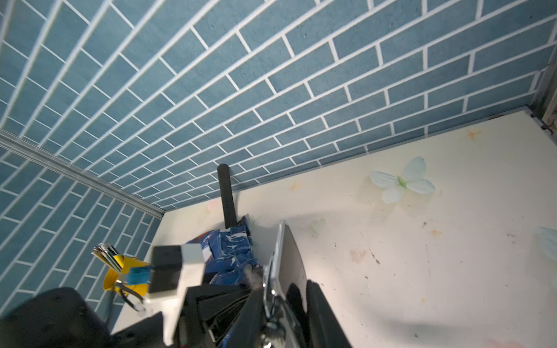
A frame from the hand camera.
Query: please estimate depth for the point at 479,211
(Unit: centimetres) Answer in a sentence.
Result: The point at 479,211 has a depth from the camera of 30.3 cm.
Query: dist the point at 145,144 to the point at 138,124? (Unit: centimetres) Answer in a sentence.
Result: In the real scene, the point at 145,144 and the point at 138,124 are separated by 7.1 cm, point to point.
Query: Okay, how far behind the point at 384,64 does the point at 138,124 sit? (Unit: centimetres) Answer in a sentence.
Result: The point at 138,124 is more remote from the camera than the point at 384,64 by 17.2 cm.
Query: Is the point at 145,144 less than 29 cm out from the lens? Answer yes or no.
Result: No.
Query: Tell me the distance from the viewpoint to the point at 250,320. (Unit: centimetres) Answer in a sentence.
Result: The point at 250,320 has a depth from the camera of 7.0 cm.
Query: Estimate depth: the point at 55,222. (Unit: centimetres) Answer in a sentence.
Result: The image puts the point at 55,222 at a depth of 63.3 cm.
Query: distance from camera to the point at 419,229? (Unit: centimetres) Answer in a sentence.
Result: In this image, the depth of the point at 419,229 is roughly 33.2 cm.
